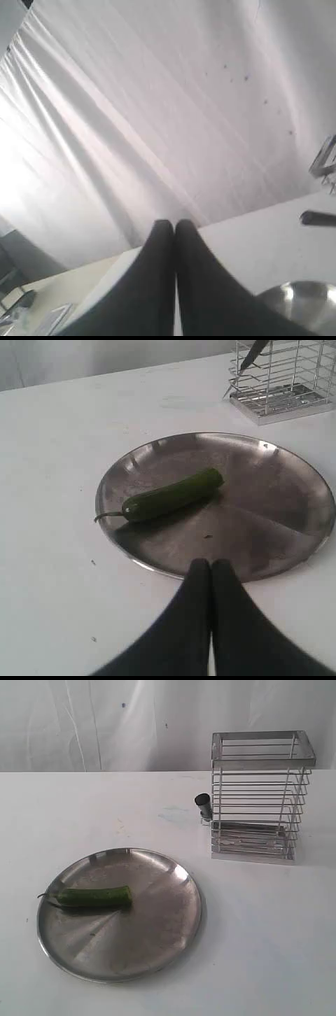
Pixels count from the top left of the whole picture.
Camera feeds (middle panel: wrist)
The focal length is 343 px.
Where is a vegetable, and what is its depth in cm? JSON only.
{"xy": [173, 496], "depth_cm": 36.1}
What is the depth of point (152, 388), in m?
0.673
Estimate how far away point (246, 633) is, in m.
0.074
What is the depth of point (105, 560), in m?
0.320
